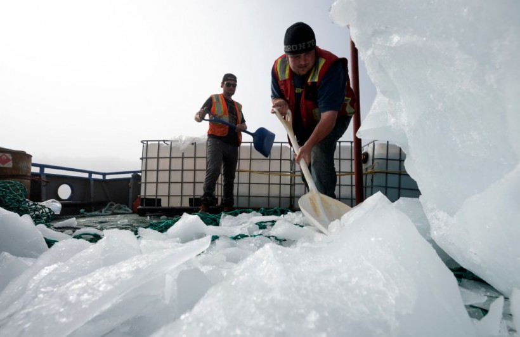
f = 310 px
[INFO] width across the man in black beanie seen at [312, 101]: 0.60 m
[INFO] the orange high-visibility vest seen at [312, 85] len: 0.70 m
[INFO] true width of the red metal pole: 0.06 m
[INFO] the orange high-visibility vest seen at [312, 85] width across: 0.50 m
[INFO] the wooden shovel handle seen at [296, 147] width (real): 0.04 m
